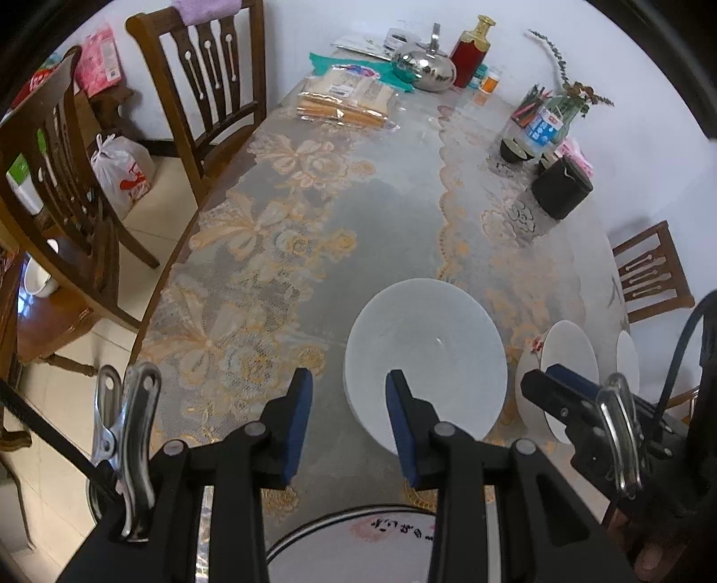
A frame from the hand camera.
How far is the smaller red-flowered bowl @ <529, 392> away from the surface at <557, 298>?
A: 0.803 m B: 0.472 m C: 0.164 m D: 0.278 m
D
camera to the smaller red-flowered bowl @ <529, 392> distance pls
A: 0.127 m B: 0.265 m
A
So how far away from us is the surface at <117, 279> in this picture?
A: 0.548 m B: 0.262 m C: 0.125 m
A
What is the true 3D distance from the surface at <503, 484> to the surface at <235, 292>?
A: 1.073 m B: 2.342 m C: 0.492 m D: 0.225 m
D
